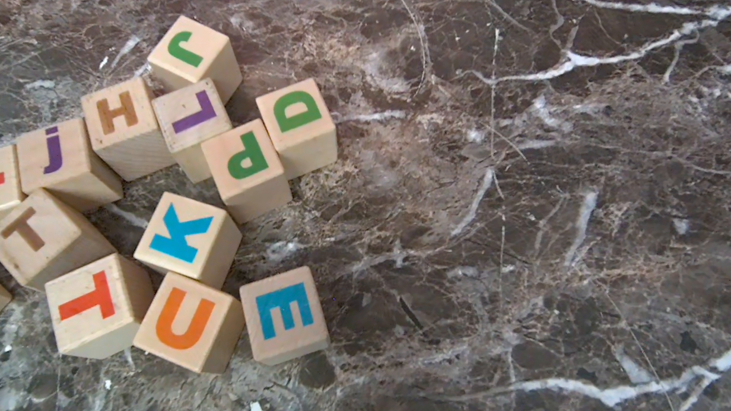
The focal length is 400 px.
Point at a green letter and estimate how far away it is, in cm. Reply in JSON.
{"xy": [298, 97], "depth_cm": 19.0}
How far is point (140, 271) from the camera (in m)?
0.183
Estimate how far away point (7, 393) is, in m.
0.175
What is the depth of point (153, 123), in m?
0.184
